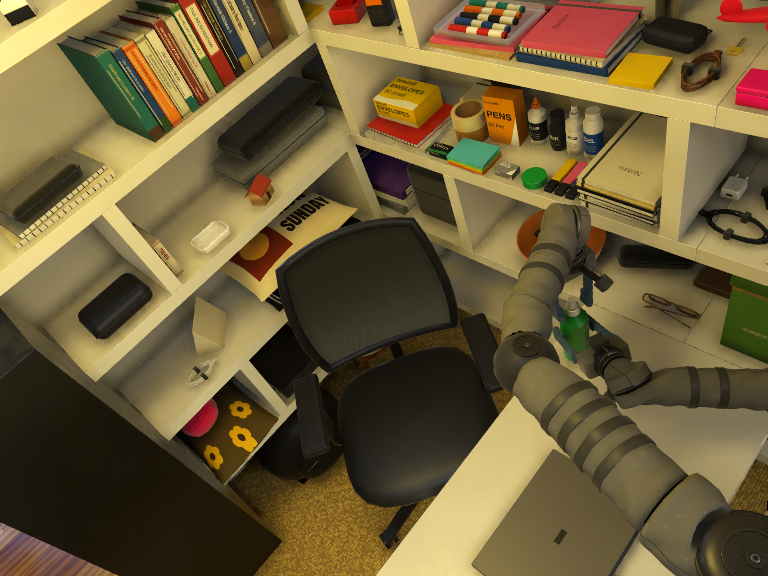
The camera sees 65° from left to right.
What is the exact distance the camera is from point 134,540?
1625 mm

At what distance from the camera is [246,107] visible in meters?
1.79

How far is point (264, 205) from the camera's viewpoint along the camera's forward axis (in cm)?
163.8

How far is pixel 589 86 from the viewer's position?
1055 mm

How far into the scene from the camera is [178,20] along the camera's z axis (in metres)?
1.29

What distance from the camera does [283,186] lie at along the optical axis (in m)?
1.67

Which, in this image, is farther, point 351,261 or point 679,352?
point 351,261

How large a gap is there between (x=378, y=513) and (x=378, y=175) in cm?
115.9

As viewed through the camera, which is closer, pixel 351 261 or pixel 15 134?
pixel 15 134

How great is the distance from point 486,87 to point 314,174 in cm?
52.4

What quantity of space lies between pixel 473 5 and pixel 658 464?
3.234 ft

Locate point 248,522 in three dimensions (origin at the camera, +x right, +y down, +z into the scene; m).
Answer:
(-0.438, 0.759, 1.953)

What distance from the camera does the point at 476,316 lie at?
1.70 m

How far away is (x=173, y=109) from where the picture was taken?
53.52 inches

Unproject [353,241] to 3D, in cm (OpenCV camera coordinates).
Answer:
(-8.2, -12.6, 163.0)

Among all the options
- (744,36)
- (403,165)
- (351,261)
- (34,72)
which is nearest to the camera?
(744,36)

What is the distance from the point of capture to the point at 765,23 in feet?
3.32

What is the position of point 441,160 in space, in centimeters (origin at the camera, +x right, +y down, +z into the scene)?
(14.7, -32.6, 154.5)

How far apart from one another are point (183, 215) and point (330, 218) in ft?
1.39

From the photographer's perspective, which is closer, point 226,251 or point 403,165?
point 226,251

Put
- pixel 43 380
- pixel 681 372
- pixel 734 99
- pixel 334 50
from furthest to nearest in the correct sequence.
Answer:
pixel 334 50 → pixel 43 380 → pixel 681 372 → pixel 734 99

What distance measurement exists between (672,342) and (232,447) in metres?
1.26

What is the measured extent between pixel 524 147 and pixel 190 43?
810 mm
